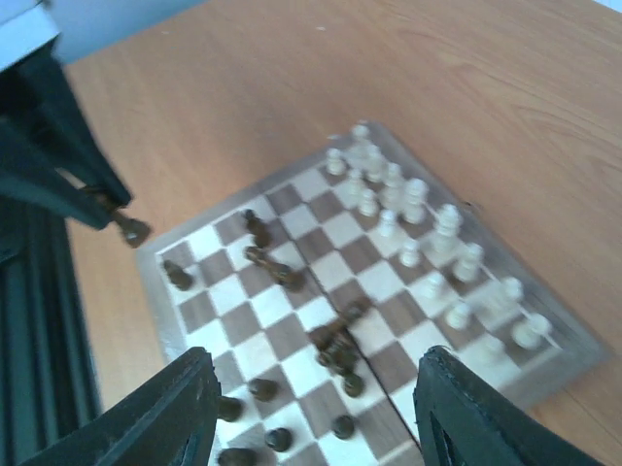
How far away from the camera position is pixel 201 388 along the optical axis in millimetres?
80

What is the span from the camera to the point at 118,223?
0.21 meters

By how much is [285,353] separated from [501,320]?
0.17 metres

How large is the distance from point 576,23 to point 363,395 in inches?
19.89

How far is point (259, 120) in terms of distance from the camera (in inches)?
18.79

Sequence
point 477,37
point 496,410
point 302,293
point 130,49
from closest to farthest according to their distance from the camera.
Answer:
point 496,410, point 302,293, point 477,37, point 130,49

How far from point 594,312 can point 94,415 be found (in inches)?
17.12

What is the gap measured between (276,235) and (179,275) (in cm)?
9.3

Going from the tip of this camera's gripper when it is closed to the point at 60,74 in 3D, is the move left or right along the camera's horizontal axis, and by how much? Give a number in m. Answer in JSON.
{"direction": "left", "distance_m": 0.117}

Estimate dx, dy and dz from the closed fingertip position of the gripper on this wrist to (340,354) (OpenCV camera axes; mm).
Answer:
(19, 52, 170)

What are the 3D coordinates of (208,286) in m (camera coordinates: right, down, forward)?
(-0.093, 0.049, 0.342)

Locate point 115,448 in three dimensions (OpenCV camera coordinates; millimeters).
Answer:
(-26, 29, 51)

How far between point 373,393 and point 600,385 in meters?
0.16

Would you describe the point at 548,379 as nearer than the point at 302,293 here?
Yes

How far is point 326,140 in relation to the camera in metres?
0.44

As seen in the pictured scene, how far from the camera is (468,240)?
1.047 ft

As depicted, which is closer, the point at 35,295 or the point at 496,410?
the point at 496,410

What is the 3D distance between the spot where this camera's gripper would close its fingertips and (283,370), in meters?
0.21

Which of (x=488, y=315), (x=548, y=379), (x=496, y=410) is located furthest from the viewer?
(x=488, y=315)

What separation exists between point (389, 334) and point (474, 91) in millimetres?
308

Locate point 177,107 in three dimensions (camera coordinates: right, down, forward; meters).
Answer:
(-0.184, -0.172, 0.521)

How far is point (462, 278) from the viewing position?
29.9 centimetres

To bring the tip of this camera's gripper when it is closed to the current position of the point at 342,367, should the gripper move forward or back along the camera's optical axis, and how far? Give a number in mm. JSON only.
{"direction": "forward", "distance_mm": 168}

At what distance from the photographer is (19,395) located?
1.151ft

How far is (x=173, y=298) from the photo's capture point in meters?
0.34

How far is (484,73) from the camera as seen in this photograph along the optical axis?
447 millimetres

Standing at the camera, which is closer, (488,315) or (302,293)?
(488,315)
